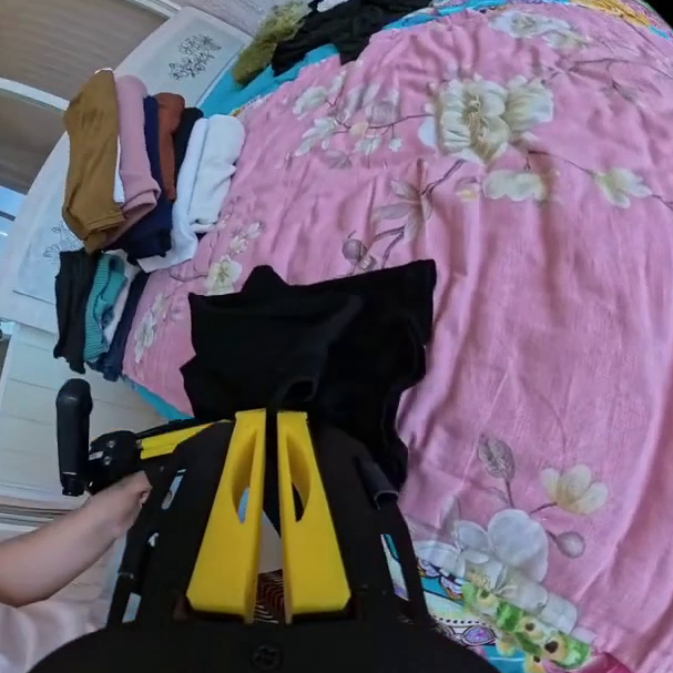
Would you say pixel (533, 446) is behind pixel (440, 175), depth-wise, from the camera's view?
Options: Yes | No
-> No
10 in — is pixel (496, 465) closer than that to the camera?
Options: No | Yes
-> Yes
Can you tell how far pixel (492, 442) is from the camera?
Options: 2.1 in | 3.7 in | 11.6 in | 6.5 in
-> 6.5 in
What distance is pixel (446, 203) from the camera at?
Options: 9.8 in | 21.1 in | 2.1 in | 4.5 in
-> 9.8 in
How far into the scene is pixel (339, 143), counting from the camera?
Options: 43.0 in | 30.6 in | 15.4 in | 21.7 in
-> 15.4 in
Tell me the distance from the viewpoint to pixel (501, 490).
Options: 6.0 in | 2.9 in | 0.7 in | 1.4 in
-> 6.0 in
